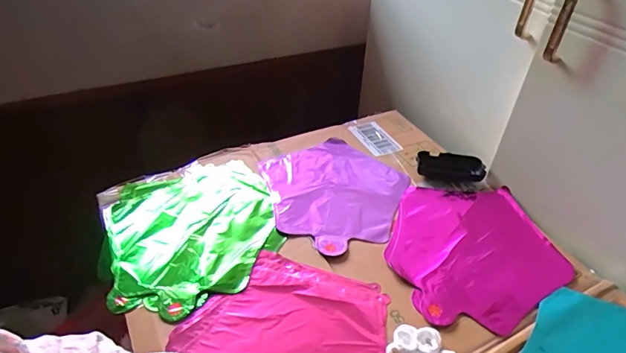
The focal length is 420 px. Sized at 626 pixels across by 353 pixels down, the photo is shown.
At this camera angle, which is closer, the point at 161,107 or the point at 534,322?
the point at 534,322

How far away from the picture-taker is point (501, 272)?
575 mm

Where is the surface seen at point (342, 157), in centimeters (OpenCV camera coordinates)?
(5.4, -3.5, 77.1)

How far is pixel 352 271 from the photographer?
0.562m

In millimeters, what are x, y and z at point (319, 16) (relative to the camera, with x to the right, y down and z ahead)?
(21, -528, 1389)

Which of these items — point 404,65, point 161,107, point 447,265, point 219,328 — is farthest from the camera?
point 404,65

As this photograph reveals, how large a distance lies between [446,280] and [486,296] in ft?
0.170

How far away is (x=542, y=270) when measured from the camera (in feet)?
1.909

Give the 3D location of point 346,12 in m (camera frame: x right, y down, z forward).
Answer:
(0.112, -0.557, 1.432)

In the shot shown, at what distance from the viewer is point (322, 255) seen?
22.87 inches

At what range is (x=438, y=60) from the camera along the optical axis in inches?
51.01

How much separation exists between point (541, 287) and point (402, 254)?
184mm

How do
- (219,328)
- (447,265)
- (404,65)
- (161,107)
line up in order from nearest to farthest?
(219,328)
(447,265)
(161,107)
(404,65)

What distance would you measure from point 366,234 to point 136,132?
0.868m

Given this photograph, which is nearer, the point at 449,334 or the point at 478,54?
the point at 449,334

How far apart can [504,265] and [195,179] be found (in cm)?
48.4

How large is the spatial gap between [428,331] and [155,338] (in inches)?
12.41

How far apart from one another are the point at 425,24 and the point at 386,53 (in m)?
0.144

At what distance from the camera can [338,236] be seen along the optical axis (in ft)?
1.998

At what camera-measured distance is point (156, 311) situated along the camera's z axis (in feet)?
1.677

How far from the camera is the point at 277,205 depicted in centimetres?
65.6

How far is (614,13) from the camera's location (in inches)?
19.88

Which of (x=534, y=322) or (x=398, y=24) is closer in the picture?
(x=534, y=322)
